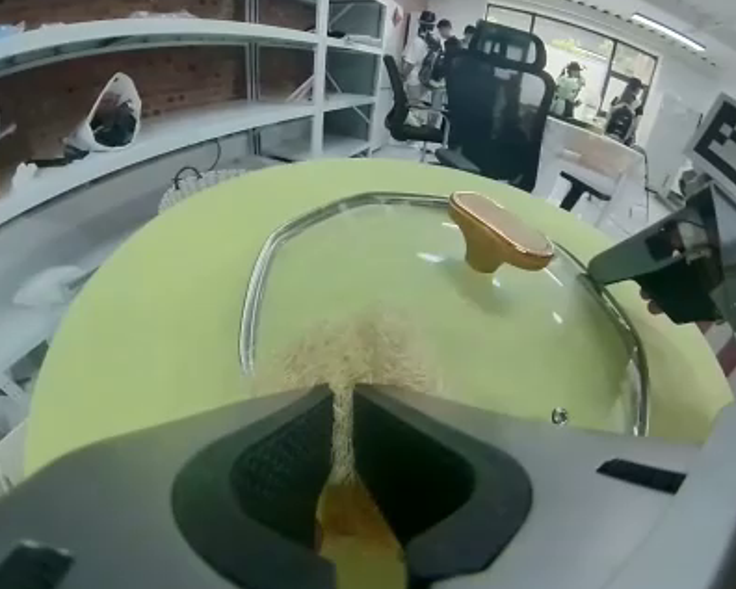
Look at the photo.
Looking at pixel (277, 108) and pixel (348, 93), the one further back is pixel (348, 93).
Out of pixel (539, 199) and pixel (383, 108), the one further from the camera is pixel (383, 108).
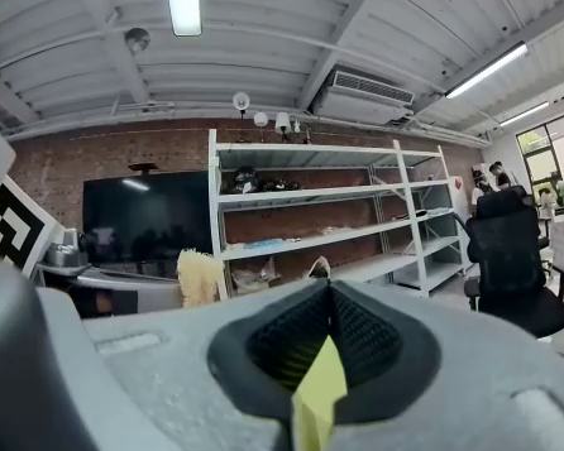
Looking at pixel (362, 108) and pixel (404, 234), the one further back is pixel (404, 234).
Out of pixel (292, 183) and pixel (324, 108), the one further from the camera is pixel (324, 108).
